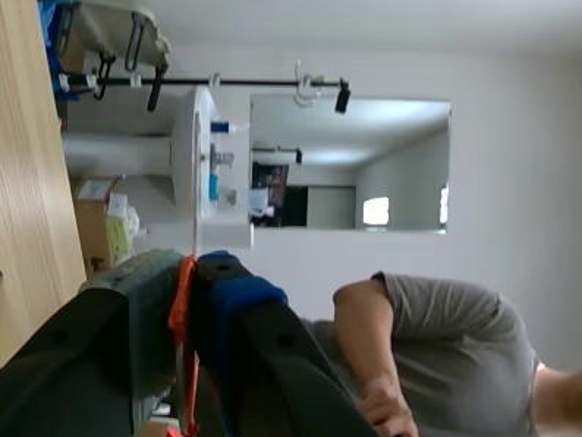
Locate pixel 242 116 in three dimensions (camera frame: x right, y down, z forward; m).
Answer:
(-0.221, -0.454, 2.590)

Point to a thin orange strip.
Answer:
(183, 343)

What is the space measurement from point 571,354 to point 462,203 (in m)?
0.854

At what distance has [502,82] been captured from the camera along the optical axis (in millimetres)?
2623

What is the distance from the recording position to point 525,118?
2.633 meters

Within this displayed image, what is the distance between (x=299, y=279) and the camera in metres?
2.610

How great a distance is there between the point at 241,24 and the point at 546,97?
1378mm

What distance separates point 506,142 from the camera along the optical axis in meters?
2.634

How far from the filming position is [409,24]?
7.560 feet

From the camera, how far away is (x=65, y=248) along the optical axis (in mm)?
547

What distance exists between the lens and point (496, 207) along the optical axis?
2.642m

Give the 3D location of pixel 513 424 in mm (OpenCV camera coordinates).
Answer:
(405, 377, 1053)

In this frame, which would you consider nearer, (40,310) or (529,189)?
(40,310)

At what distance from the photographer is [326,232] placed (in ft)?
8.596

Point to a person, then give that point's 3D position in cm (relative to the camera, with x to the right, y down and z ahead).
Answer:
(456, 343), at (29.6, 22.7, 104.4)

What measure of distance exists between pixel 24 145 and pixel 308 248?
2203mm

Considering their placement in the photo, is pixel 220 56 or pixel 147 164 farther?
pixel 220 56

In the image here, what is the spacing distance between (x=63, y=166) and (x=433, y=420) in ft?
2.636

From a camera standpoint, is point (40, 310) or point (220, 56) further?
point (220, 56)
